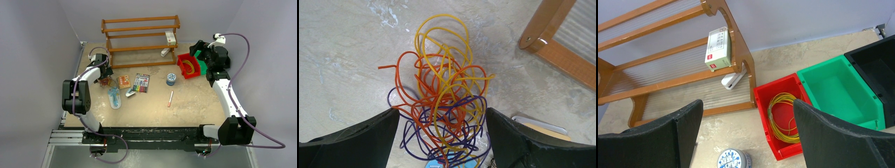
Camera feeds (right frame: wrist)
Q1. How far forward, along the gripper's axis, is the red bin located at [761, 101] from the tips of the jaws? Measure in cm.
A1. 13.5

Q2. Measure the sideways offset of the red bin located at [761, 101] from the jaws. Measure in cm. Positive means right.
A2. 3.3

